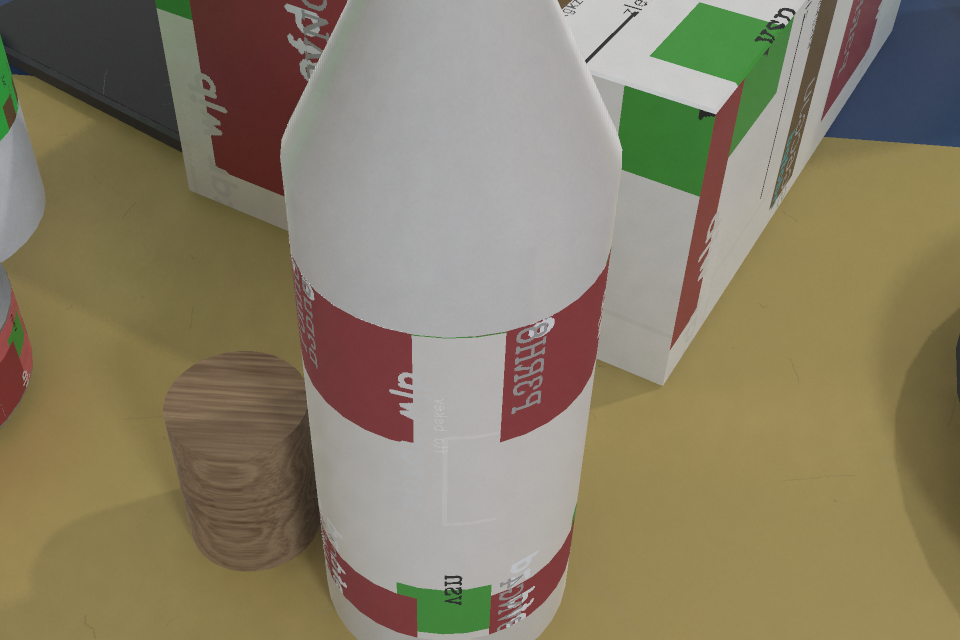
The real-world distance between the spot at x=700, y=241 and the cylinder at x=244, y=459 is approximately 0.14 m.
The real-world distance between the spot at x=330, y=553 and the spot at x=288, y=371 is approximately 0.05 m.
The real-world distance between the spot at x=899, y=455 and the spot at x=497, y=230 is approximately 0.20 m.
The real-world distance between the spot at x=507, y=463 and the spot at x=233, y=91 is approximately 0.20 m.
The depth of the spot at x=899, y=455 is 0.34 m.
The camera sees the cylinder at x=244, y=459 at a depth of 0.27 m.
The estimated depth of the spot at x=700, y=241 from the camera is 0.33 m.
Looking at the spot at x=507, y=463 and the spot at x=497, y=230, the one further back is the spot at x=507, y=463.
